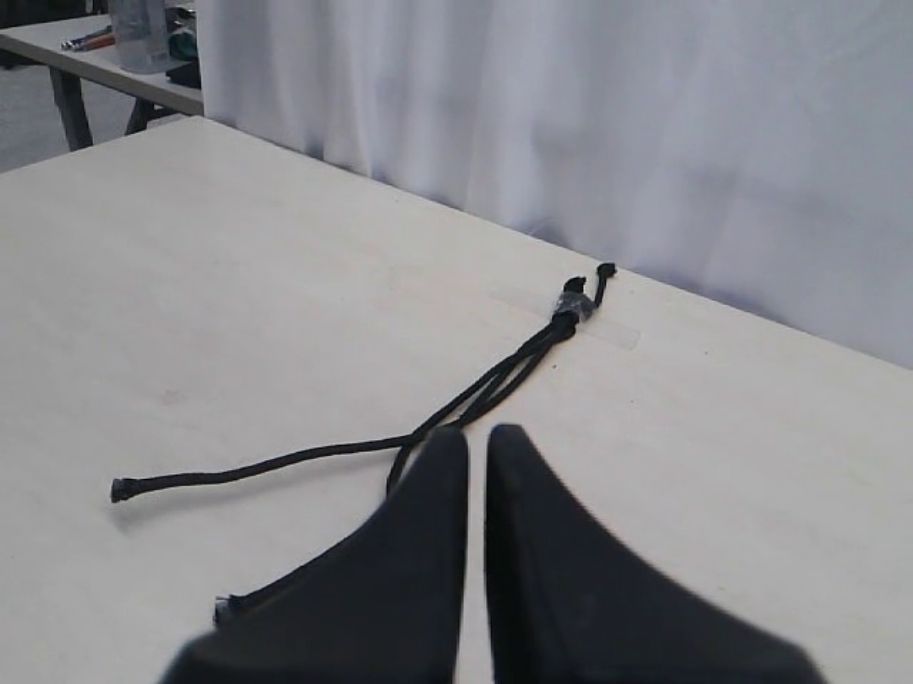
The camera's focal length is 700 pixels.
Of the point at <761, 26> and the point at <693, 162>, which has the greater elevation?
The point at <761, 26>.
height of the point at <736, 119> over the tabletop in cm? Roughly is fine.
About 17 cm.
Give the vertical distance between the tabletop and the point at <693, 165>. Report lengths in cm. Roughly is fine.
About 12 cm.
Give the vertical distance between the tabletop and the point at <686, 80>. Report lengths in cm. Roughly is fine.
About 19 cm.
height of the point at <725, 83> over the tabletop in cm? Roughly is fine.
About 19 cm.
